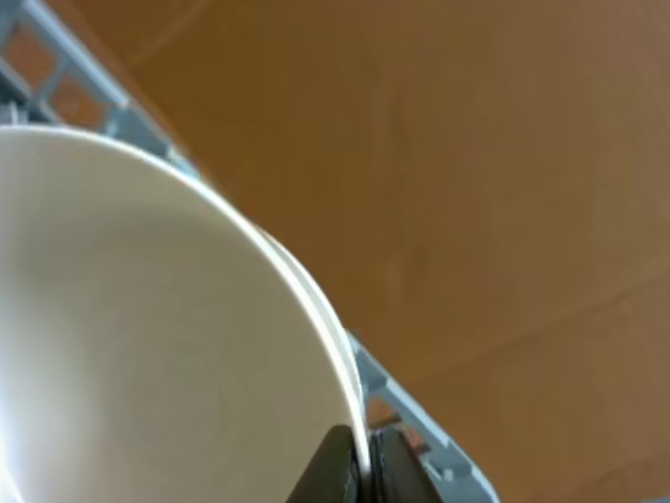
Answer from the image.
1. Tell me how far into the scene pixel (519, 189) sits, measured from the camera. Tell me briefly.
Close to 439 mm.
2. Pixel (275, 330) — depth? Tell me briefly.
I'd estimate 140 mm.
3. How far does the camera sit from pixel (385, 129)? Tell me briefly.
It's 450 mm away.
